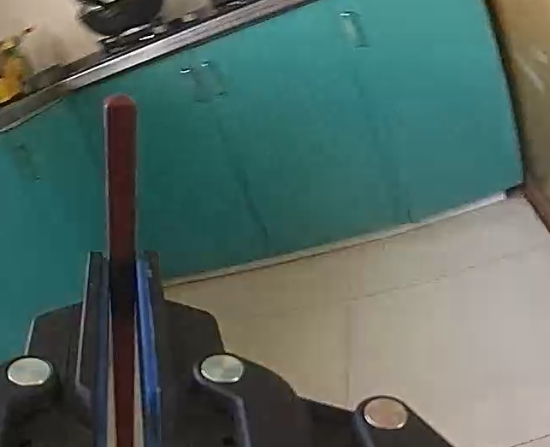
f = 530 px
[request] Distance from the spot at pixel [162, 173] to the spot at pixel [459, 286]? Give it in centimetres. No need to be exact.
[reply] About 94 centimetres apart.
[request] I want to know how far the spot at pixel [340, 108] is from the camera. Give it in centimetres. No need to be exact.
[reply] That's 145 centimetres.
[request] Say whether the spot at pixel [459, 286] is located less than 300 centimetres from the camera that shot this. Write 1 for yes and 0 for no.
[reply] 1
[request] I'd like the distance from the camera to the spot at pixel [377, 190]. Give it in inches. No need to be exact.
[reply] 61 inches, roughly.
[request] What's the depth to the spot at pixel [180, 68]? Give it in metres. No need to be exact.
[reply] 1.43 metres, roughly.
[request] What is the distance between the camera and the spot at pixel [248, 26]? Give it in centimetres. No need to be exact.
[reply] Around 136 centimetres.
